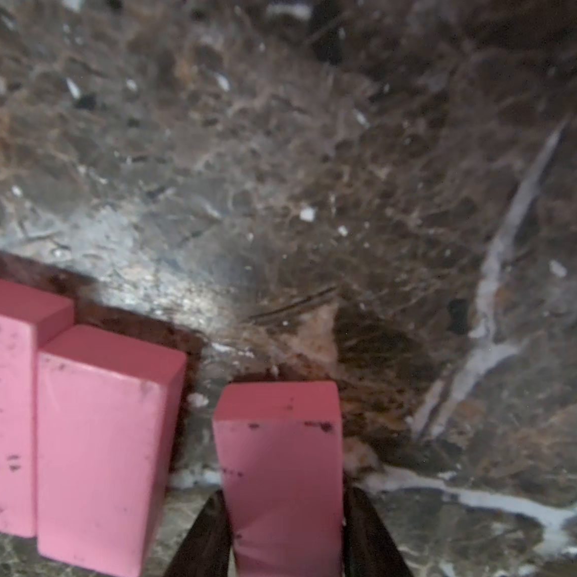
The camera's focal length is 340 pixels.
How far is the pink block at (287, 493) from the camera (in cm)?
8.0
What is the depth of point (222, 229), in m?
0.08
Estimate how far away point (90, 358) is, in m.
0.07
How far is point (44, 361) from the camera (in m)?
0.07
